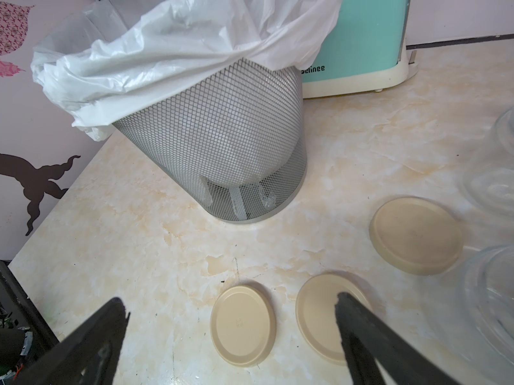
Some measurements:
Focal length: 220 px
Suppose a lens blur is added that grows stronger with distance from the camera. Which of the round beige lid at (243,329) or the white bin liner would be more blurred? The round beige lid
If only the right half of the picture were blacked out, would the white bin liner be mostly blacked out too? No
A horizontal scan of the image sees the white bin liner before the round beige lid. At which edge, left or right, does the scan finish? Right
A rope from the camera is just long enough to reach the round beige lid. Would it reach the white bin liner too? Yes
